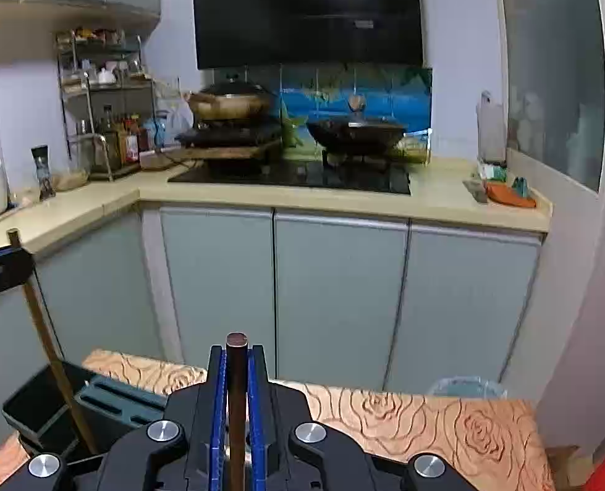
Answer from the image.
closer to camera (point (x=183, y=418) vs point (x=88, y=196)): point (x=183, y=418)
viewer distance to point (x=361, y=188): 104.7 cm
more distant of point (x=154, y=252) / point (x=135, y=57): point (x=135, y=57)
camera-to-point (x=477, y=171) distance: 130.7 cm
